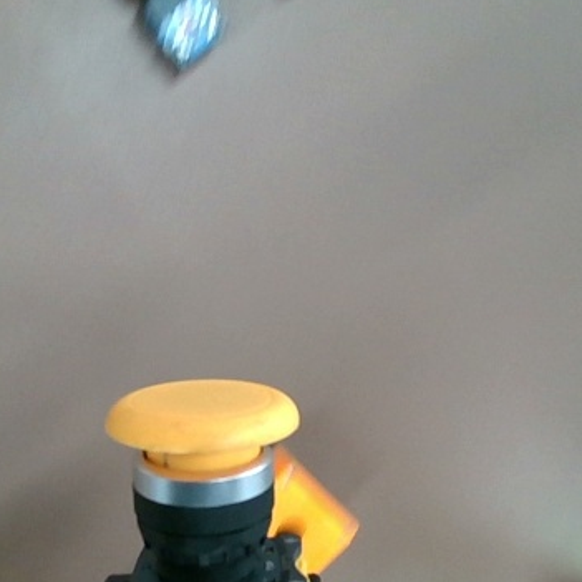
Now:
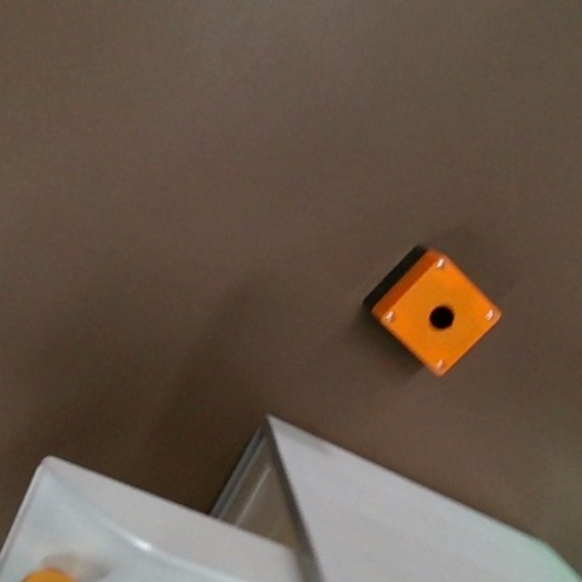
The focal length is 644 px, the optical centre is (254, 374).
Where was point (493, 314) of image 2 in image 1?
[348, 528]
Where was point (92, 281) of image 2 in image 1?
out of view
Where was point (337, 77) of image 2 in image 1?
[166, 239]
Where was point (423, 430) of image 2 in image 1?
out of view
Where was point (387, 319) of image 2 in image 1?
hidden
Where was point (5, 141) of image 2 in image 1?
out of view
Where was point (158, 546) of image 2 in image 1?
out of view
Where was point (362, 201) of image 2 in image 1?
hidden
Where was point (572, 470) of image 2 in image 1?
out of view
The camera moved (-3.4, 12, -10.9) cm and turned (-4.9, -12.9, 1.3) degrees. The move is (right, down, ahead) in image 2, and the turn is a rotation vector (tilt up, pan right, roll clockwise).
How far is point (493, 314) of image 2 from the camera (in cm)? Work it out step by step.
Match in image 1: (348, 528)
Lens distortion: small
Corrected for the turn = (348, 528) rotated by (4.9, 12.9, -1.3) degrees = (504, 474)
Parallax in y = 474 - 314 = 160 px
Pixels from centre = 474 - 374 = 100 px
Depth = (focal length × move down - pixels from centre × move ahead) / parallax = (644 × 12 - 100 × (-10.9)) / 160 = (7728 - (-1090)) / 160 = 8818 / 160 = 55.1 cm
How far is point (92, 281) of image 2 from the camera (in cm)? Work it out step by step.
Match in image 1: out of view, so can't triangulate
Estimated depth ≈ 57.0 cm
